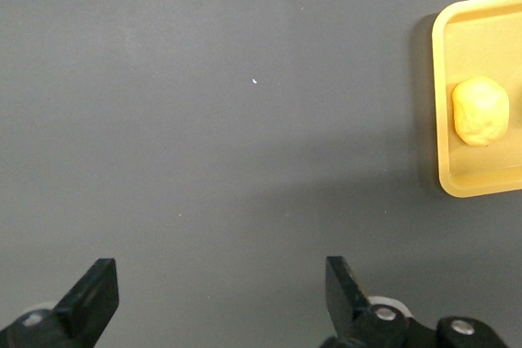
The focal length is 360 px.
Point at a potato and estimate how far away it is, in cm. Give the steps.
Position in the image: (481, 110)
Endpoints: (481, 76), (481, 145)
Apparent size = 145 − 76 = 69 px
Real size ≈ 9.0 cm
Depth = focal length × real size ÷ apparent size = 360 × 9.0 ÷ 69 = 47.0 cm
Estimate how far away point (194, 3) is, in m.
0.47
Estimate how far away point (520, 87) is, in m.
0.49
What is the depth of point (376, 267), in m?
0.55
